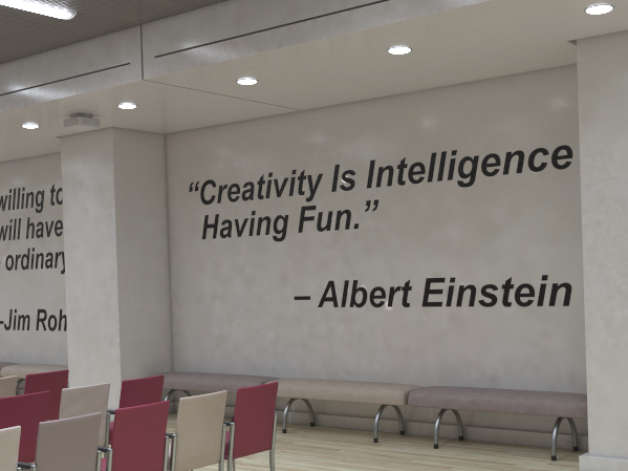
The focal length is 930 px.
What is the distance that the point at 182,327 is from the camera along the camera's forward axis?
11.6 meters

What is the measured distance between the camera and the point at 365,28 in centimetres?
706

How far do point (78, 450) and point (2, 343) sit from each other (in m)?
9.15

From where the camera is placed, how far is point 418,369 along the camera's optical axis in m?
9.49

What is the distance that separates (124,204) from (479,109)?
14.8ft

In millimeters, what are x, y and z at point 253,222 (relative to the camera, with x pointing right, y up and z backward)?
(-711, 144, -10898)

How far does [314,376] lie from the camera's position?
1032 cm

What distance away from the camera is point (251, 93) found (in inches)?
369

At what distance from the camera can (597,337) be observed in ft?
24.5

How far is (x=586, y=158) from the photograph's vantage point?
757 cm

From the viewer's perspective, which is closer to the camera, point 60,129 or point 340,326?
point 340,326

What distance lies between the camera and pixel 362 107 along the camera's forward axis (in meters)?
9.97

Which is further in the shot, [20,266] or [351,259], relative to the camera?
[20,266]

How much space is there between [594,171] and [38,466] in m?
4.83

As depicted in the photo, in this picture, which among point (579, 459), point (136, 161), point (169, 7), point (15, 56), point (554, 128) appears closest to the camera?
point (579, 459)

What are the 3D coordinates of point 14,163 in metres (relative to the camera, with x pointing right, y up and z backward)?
(-4.42, 1.06, -13.78)

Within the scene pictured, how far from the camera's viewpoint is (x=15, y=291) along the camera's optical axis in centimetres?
1376

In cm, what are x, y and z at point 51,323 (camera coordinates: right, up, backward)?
(-374, -126, -1321)

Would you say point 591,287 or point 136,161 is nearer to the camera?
point 591,287

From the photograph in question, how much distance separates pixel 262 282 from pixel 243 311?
45 cm

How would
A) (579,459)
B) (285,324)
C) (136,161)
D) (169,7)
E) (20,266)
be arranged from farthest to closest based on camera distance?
(20,266)
(136,161)
(285,324)
(169,7)
(579,459)

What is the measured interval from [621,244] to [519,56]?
190cm

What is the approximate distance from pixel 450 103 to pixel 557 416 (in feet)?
10.6
